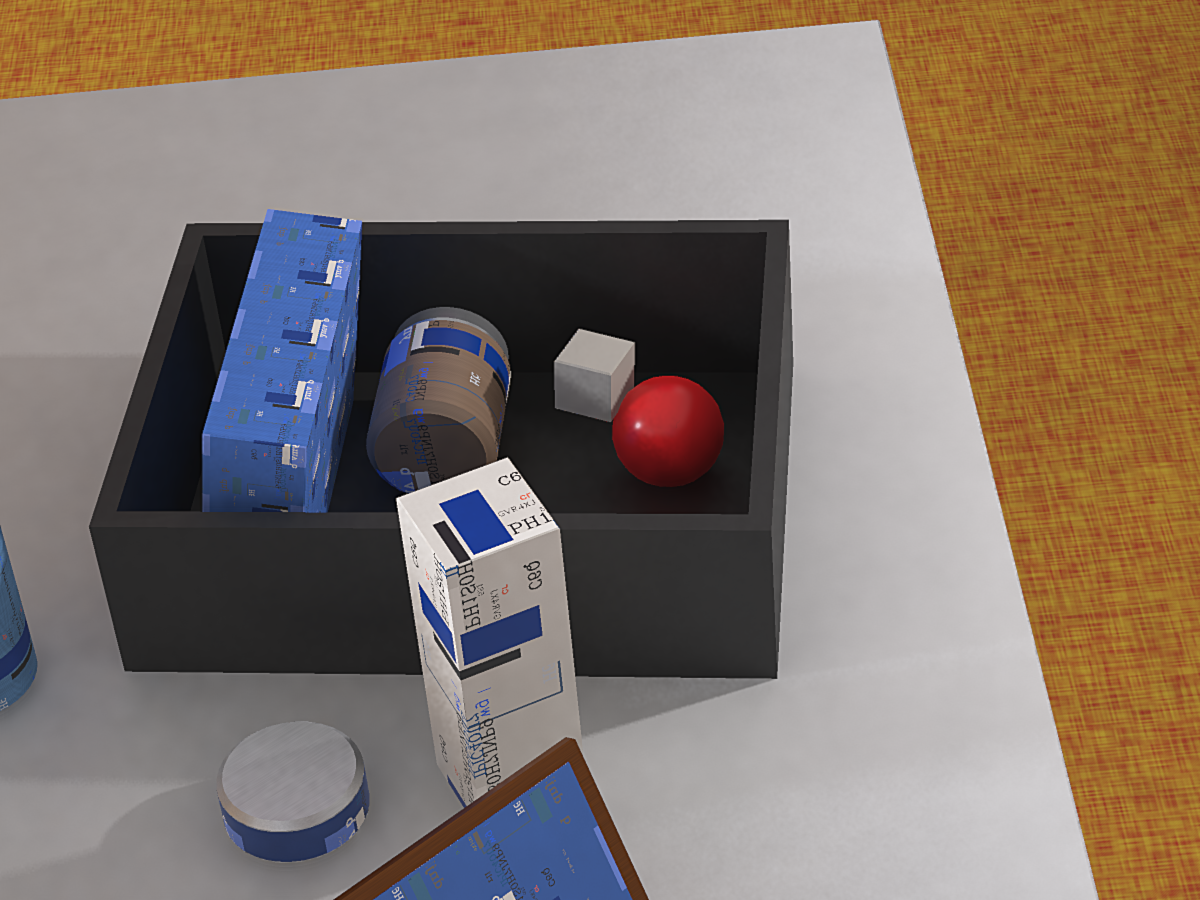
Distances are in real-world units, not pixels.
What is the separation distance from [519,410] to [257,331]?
0.237 metres

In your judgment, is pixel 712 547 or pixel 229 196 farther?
pixel 229 196

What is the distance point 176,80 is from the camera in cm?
388.1

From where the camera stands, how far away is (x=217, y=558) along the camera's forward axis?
5.546ft

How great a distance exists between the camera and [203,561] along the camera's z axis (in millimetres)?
1693

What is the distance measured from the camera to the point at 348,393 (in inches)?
74.65

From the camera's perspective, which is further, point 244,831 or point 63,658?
point 63,658

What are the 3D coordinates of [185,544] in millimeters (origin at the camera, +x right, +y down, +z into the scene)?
(-243, 55, 1685)

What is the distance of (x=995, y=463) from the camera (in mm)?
3174

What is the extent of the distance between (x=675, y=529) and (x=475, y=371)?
24.7 centimetres

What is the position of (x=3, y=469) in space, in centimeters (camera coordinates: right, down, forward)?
(-39.8, 1.3, 191.5)

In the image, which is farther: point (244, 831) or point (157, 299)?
point (157, 299)

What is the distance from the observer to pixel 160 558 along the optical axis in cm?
169.4

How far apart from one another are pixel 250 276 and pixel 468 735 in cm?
36.5

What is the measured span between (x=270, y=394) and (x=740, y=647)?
12.47 inches

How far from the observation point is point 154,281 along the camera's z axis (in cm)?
206.3

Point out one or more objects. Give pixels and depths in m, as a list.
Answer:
- block [594, 375]: 1.804 m
- box [489, 624]: 1.537 m

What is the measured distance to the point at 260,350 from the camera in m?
1.732
